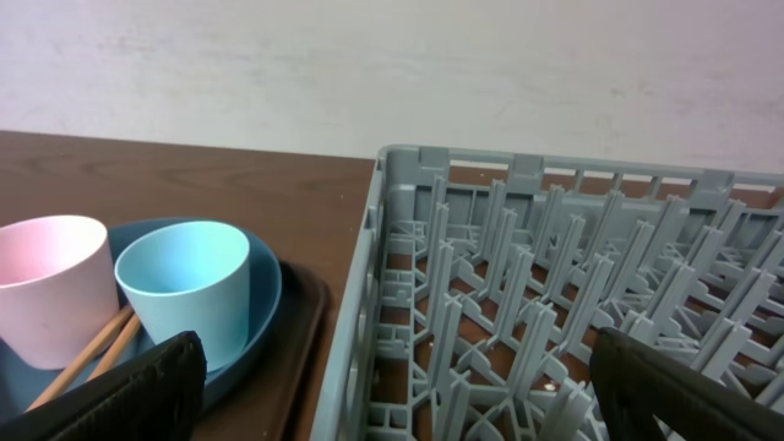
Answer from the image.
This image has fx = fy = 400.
**Question:** What three-part shift, in the hand's frame, reaches the brown tray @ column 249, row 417? Tell me briefly.
**Answer:** About 8.7 cm left, 14.3 cm down and 10.0 cm forward.

**Question:** Estimate the left/right move needed to align the gripper with the light blue cup @ column 180, row 268. Reply in plain English.
**Answer:** 14.7 cm left to line up with the light blue cup @ column 180, row 268.

**Question:** Whether the pink cup @ column 58, row 288 is to the gripper's right.
**Answer:** nope

**Question:** how far till the fingertips are even with the pink cup @ column 58, row 288
Answer in a sentence.
**Answer:** That'd be 11.7 cm.

